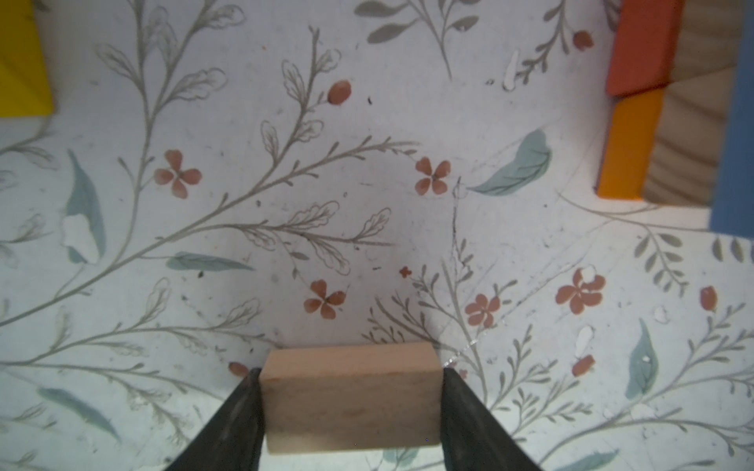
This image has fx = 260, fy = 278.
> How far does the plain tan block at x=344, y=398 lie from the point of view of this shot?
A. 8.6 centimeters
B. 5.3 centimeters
A
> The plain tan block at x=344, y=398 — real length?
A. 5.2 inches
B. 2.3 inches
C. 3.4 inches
B
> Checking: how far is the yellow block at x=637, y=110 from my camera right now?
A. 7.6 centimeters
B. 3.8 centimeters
A
